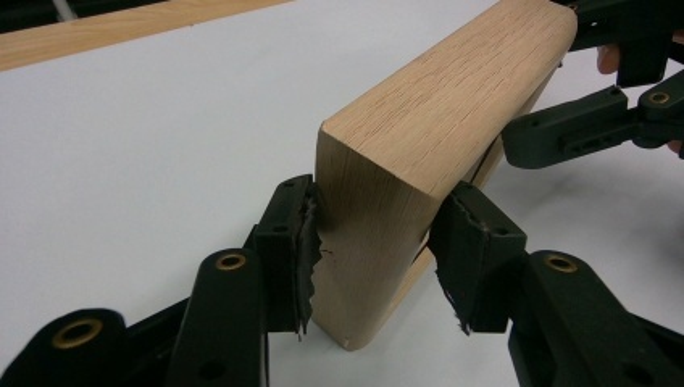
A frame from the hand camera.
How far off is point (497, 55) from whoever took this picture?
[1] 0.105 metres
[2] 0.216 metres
[1] 0.105 metres
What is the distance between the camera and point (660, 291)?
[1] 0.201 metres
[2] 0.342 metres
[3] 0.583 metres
[1] 0.201 metres
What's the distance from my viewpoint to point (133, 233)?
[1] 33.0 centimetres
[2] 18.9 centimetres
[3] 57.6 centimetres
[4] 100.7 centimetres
[2] 18.9 centimetres
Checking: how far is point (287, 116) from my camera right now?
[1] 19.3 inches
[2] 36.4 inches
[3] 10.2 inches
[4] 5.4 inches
[3] 10.2 inches
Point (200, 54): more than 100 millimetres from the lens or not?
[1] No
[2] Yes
[2] Yes
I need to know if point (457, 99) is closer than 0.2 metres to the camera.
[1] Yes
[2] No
[1] Yes
